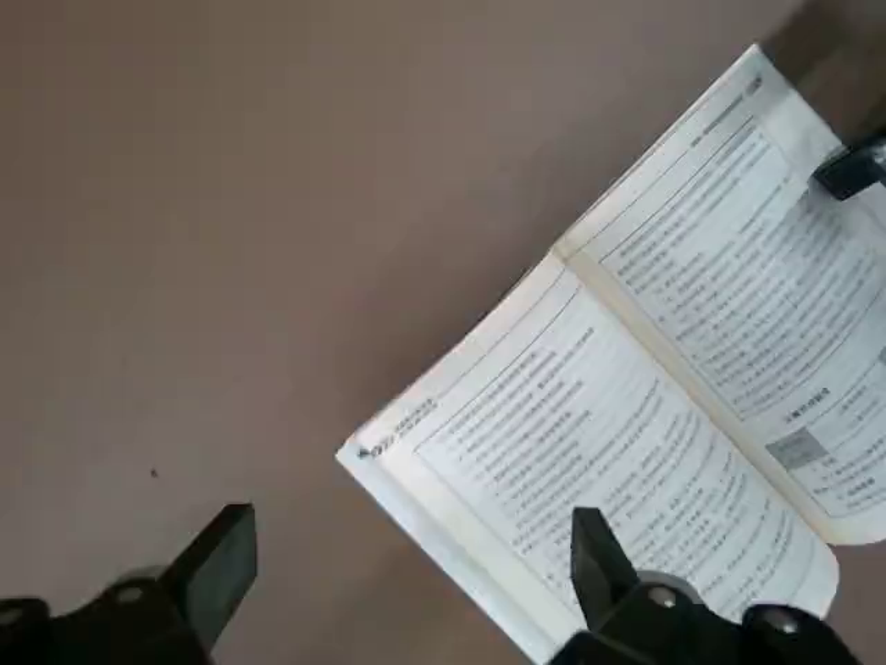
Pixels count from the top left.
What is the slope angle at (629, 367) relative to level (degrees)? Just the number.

31

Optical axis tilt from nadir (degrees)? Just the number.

4

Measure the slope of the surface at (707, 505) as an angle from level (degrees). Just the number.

11

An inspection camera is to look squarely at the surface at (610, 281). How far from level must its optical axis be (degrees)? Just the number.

68

